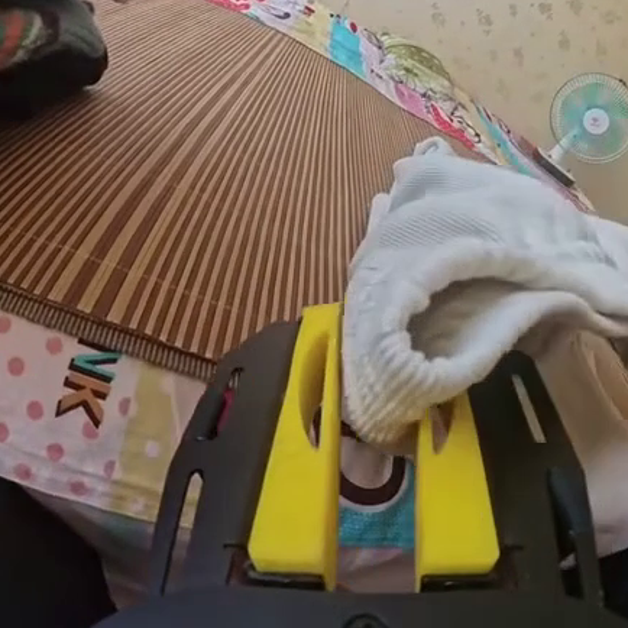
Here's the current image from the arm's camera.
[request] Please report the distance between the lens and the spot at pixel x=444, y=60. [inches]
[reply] I'd estimate 77.0in.
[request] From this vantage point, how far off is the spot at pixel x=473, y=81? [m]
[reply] 2.015m.
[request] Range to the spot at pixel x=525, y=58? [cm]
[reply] Around 187.5cm.
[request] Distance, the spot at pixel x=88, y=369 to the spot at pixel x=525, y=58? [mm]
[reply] The distance is about 2601mm.
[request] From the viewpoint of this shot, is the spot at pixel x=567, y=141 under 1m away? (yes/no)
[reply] no
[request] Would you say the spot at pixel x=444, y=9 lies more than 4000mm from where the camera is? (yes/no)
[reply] no
